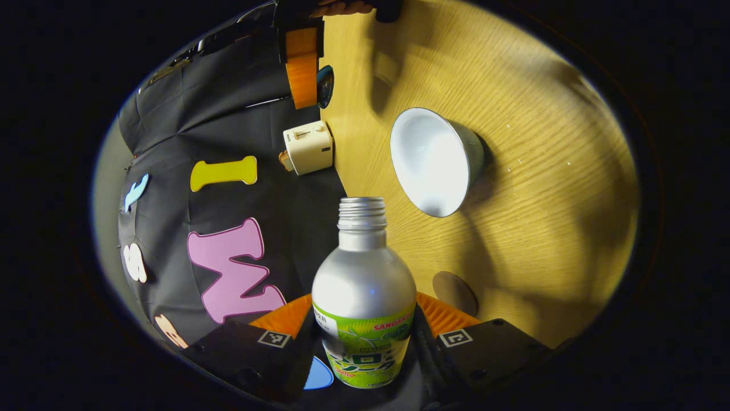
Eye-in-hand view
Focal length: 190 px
The distance between the lens and the white toaster @ x=308, y=147 is 22.3 inches.
The depth of the spot at pixel x=453, y=116 is 4.6 inches.
Of the spot at pixel x=434, y=301 and the spot at pixel x=280, y=169, the more distant from the viewpoint is the spot at pixel x=280, y=169.
The spot at pixel x=327, y=304 and the spot at pixel x=210, y=218 differ in depth, and the closer of them is the spot at pixel x=327, y=304.
Relative to the camera, the spot at pixel x=325, y=211 sits at a depth of 25.3 inches.
